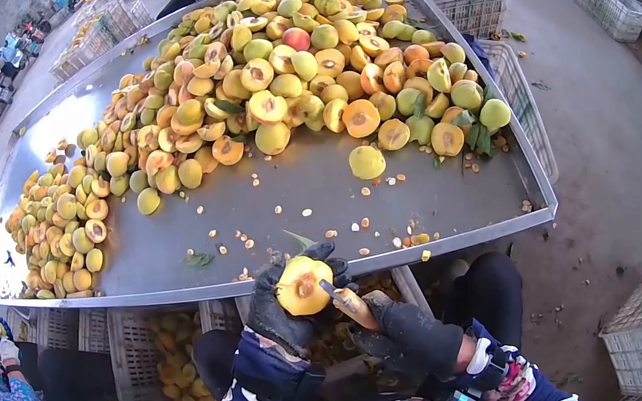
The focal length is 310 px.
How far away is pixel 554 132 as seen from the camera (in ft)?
2.997

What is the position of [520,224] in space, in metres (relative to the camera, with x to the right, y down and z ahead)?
(0.311, 0.038, 0.401)

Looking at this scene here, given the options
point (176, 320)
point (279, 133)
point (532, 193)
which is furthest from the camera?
point (176, 320)

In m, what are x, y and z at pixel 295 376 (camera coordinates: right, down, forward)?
(-0.030, 0.207, 0.315)

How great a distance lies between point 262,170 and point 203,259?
21.0 cm

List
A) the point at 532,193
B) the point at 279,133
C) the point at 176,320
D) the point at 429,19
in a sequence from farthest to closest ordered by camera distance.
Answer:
the point at 176,320 → the point at 429,19 → the point at 279,133 → the point at 532,193

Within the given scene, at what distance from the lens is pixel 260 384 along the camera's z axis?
282 mm

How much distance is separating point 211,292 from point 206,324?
0.232m

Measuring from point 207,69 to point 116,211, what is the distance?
1.385 feet

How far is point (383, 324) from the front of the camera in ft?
0.949

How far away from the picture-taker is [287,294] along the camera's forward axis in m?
0.326

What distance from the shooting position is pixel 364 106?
21.60 inches

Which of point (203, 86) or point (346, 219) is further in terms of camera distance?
point (203, 86)

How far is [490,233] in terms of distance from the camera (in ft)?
1.323

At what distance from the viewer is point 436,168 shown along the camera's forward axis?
52.1 centimetres

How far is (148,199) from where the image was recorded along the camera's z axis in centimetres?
61.3

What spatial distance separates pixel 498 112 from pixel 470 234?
23.0 cm

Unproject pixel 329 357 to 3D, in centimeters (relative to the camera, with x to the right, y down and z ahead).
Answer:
(1.8, 39.5, 69.5)

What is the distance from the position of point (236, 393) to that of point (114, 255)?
51.6 centimetres

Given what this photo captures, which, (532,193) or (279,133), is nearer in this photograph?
(532,193)

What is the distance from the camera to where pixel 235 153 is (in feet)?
1.927

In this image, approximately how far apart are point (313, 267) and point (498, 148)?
41.9cm

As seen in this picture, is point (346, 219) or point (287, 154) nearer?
point (346, 219)
